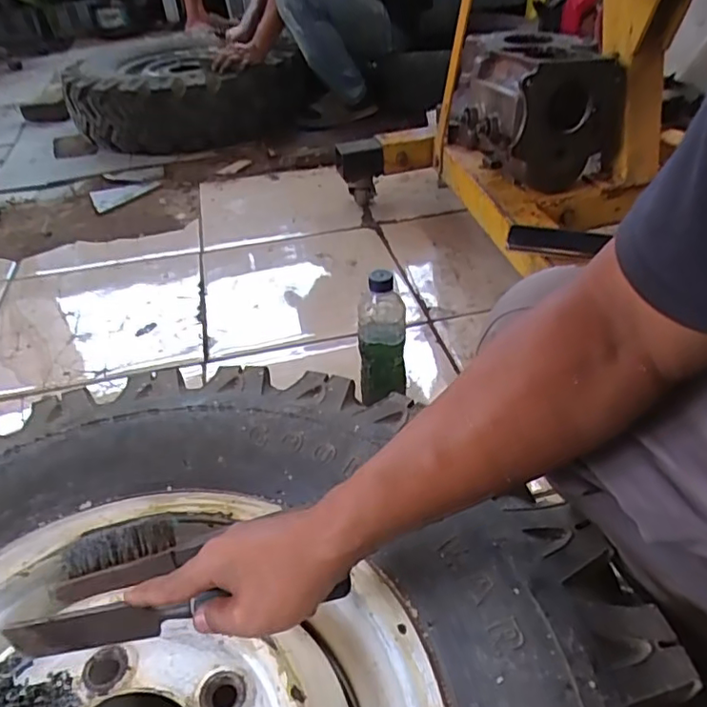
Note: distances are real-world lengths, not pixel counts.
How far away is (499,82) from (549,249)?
0.34 meters

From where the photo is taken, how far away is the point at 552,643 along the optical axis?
39.2 centimetres

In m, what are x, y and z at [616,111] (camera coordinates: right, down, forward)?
(0.452, -0.416, 1.002)

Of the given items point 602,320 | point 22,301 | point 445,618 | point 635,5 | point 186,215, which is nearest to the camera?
point 602,320

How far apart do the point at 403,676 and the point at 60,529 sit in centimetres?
32.6

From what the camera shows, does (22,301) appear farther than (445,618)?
Yes

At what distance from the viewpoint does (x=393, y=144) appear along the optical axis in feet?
4.28

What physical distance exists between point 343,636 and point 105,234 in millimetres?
1182

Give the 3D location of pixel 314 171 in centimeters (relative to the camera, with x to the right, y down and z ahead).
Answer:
(-10.7, -50.2, 161.7)

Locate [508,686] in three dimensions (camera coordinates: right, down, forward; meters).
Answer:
(0.101, 0.216, 0.380)

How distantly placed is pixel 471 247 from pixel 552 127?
0.32 meters

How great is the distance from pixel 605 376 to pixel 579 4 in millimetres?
2348

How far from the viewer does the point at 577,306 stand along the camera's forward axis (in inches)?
12.95

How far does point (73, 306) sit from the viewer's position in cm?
112.4

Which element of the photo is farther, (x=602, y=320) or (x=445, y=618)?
(x=445, y=618)

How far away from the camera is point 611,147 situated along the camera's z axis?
1025 millimetres

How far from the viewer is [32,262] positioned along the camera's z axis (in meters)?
1.30

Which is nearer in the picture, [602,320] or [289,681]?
[602,320]

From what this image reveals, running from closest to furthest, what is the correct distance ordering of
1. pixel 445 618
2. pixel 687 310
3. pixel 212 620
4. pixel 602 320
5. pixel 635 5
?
pixel 687 310, pixel 602 320, pixel 212 620, pixel 445 618, pixel 635 5

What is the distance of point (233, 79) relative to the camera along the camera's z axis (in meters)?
1.74

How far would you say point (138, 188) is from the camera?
1579 mm

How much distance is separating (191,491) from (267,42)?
1.62m

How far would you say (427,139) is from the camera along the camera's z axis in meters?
1.34
